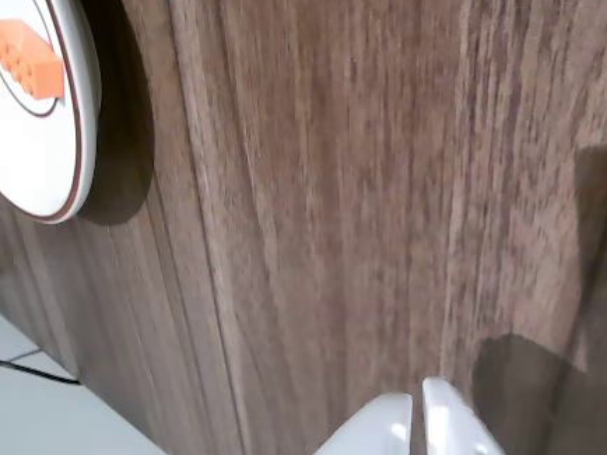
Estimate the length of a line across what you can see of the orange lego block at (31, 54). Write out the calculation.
Physical size ≈ 2.2 cm
Opposite edges: (11, 74), (46, 41)
Apparent size = √((46 − 11)² + (74 − 41)²) = 48 px
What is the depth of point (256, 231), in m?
0.187
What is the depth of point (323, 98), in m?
0.143
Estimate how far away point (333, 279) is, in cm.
17.0
